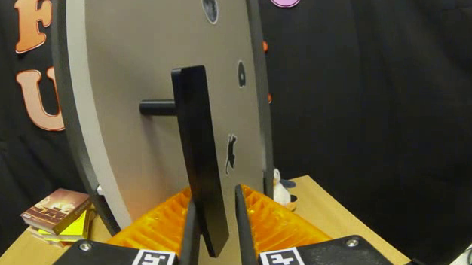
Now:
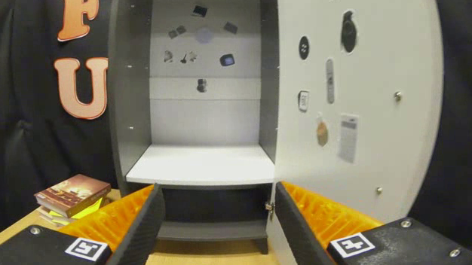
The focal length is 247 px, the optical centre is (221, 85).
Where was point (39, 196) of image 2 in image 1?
[25, 215]
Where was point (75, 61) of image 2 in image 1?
[36, 72]
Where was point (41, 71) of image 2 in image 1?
[5, 87]
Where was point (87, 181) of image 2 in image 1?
[69, 195]
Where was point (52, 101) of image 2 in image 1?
[21, 116]
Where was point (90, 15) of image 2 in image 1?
[45, 22]
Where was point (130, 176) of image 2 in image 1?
[100, 187]
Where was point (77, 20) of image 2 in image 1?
[33, 29]
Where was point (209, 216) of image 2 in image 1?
hidden
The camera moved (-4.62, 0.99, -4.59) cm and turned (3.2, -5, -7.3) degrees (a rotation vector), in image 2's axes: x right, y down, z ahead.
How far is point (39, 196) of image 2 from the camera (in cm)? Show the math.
Same point in image 1: (25, 215)
Lens distortion: too large to triangulate
Depth ≈ 50.9 cm
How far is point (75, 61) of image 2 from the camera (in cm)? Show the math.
Same point in image 1: (36, 72)
Lens distortion: too large to triangulate
Depth ≈ 84.1 cm
